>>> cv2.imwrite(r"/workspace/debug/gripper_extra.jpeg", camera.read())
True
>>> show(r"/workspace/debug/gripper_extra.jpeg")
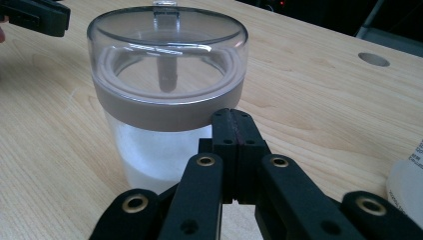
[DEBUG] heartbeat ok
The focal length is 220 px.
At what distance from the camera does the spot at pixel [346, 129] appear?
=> 22.6 cm
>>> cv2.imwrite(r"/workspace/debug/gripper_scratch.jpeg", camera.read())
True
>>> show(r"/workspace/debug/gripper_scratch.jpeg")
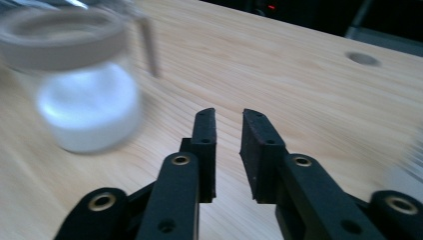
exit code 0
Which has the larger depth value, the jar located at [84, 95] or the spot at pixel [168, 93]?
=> the spot at pixel [168, 93]
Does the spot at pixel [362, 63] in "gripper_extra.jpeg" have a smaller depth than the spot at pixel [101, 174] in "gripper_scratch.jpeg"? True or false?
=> false
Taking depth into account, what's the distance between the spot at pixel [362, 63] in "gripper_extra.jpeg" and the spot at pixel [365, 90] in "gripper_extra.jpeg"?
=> 8.9 cm
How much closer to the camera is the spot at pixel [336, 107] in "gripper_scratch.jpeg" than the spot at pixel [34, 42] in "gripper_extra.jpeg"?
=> 5.2 cm
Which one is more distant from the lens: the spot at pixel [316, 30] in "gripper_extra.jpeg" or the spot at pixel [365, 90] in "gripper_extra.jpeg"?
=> the spot at pixel [316, 30] in "gripper_extra.jpeg"
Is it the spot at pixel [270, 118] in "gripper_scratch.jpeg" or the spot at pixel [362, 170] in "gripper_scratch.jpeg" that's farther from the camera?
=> the spot at pixel [270, 118] in "gripper_scratch.jpeg"
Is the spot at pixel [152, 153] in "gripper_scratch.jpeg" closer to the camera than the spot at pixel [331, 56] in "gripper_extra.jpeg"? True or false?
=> true
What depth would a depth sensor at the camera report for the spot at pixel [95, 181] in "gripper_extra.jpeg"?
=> 15.8 cm
